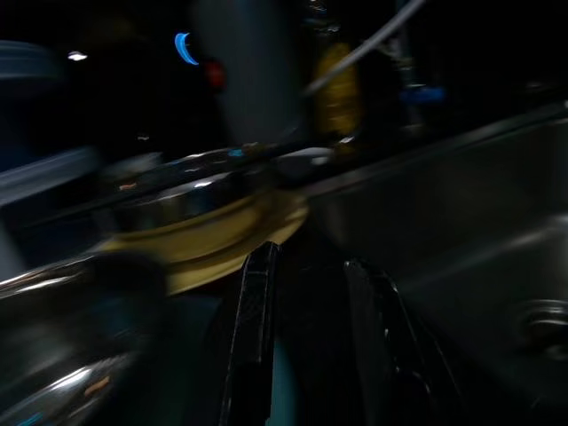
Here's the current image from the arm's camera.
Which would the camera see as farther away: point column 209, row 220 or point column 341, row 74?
Point column 341, row 74.

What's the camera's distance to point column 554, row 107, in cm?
57.7 centimeters.

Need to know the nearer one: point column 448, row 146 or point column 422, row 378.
Point column 422, row 378.

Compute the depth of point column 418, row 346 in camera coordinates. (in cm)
6.8 centimeters.

